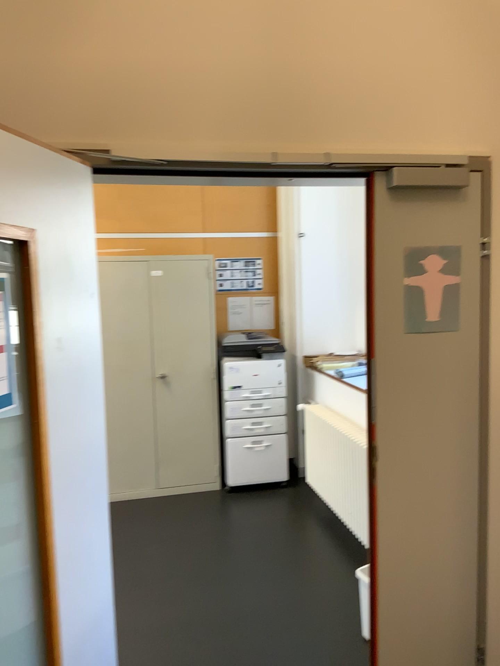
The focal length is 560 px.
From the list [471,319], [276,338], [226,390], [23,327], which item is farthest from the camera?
[276,338]

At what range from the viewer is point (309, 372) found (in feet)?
14.7

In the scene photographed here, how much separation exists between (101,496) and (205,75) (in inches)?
51.2

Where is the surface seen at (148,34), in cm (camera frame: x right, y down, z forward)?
(-30, -89, 169)

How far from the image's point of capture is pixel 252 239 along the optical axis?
16.2 ft

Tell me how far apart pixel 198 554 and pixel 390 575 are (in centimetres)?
164

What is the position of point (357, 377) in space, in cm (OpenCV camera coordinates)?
(75, 36, 389)

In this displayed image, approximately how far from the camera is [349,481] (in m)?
3.51

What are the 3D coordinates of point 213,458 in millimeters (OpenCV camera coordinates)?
(-286, 1069, 4492)

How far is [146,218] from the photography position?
473 cm

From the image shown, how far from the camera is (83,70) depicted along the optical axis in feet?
5.44

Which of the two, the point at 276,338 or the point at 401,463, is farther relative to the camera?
the point at 276,338

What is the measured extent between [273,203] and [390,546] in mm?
3511

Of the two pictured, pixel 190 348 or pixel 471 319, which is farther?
pixel 190 348

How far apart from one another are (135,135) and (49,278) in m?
0.61

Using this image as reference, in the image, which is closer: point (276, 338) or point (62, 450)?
point (62, 450)

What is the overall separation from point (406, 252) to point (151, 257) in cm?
287

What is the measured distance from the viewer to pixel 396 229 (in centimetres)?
189

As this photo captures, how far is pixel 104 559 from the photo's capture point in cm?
159

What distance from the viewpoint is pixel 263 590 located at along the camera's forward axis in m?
2.93

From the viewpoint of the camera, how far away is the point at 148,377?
4328 millimetres

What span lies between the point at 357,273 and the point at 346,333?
0.51m

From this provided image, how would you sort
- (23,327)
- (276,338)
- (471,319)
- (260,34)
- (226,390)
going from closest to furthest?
1. (23,327)
2. (260,34)
3. (471,319)
4. (226,390)
5. (276,338)
